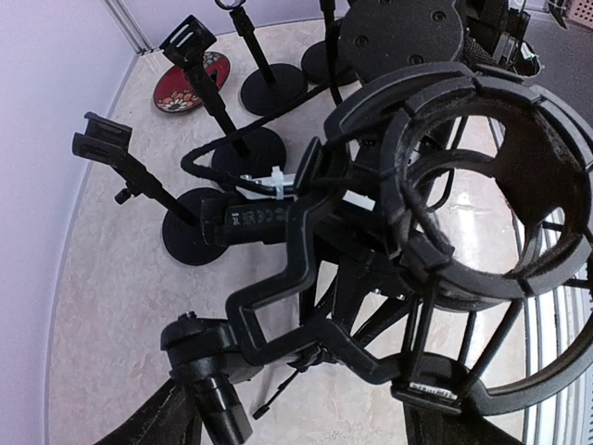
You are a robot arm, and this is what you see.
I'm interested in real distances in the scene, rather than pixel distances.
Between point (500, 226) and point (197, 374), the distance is 0.41 m.
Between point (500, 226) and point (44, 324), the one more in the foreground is point (500, 226).
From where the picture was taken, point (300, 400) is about 0.34 m away.
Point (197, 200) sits 0.44 m from the camera.
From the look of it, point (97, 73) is 0.57 m from the camera.
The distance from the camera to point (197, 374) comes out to 0.08 m.
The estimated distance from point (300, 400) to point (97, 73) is 0.72 m.
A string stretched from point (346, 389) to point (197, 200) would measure 0.31 m.
